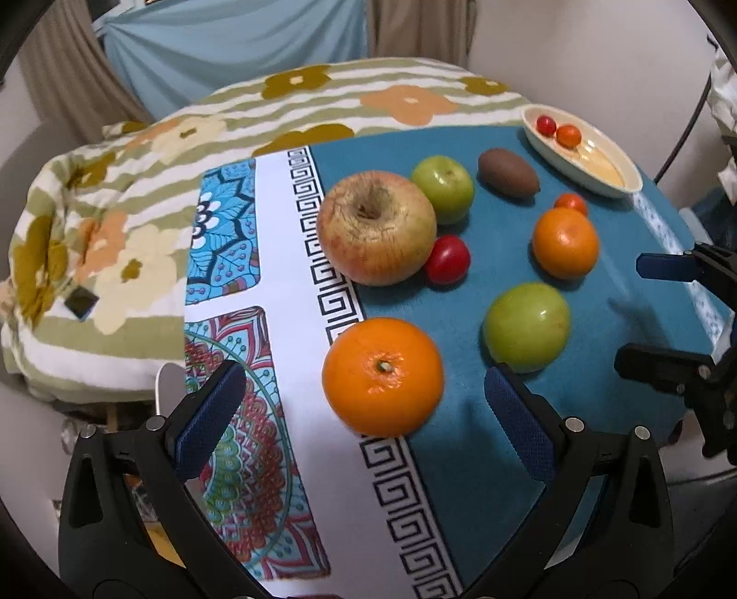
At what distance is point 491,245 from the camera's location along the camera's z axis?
211 mm

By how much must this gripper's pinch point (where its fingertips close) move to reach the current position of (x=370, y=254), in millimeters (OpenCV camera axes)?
(3, -50, 19)

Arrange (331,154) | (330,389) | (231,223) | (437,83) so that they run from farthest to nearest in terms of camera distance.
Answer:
(437,83) → (331,154) → (231,223) → (330,389)

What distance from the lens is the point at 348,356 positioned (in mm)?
123

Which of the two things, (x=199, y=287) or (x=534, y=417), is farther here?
(x=199, y=287)

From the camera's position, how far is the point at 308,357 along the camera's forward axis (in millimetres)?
168

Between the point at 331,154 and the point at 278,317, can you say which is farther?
the point at 331,154

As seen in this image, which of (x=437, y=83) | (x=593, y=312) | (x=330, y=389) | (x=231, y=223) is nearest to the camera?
(x=330, y=389)

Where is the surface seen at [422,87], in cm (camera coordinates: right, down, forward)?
(19.4, -66.7, 79.1)

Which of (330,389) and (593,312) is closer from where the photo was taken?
(330,389)

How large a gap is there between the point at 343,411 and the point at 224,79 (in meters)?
1.562

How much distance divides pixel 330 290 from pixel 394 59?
1199mm

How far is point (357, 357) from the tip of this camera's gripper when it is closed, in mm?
10

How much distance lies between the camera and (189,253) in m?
0.212

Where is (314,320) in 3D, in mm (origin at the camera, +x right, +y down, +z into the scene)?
(-33, 24, 182)

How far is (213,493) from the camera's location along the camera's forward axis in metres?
0.117

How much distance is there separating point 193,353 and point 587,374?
279 millimetres

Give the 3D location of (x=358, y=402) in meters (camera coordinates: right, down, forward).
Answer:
(-0.003, 0.051, 0.114)

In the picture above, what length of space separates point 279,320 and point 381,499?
0.129 metres

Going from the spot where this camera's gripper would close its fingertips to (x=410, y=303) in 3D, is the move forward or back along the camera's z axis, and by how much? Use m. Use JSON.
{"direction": "forward", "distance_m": 0.056}

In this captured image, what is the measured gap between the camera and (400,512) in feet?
0.385

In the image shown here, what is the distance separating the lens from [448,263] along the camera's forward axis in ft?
0.578

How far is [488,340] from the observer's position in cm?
14.7

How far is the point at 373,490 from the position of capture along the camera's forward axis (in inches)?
4.93

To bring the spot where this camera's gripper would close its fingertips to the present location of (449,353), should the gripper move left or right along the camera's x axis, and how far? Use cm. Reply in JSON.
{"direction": "right", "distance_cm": 5.2}

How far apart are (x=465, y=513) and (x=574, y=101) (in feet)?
4.055

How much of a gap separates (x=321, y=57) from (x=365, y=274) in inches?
60.19
